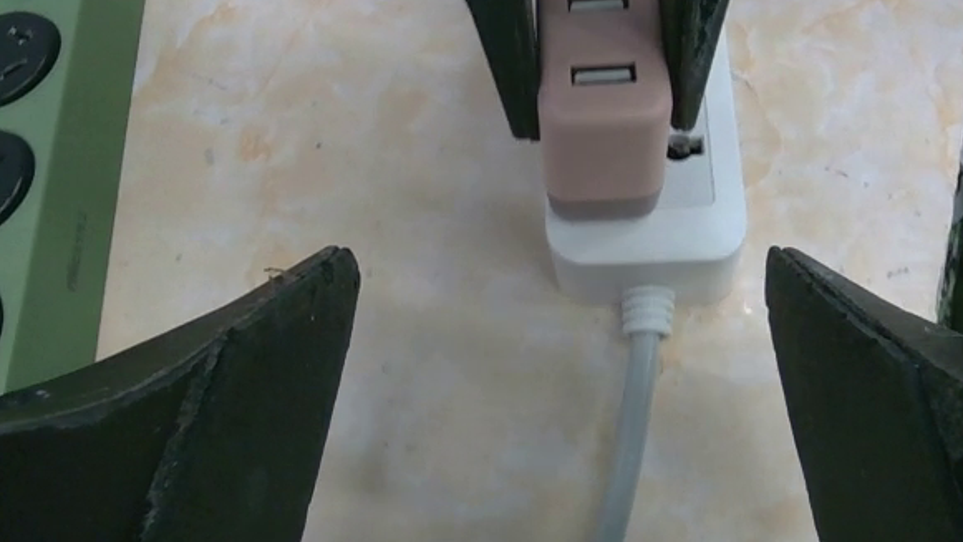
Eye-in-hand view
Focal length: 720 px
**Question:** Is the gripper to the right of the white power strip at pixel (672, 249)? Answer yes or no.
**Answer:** no

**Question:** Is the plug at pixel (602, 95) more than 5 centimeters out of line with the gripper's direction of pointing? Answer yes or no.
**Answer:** no

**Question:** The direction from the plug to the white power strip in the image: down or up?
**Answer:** down

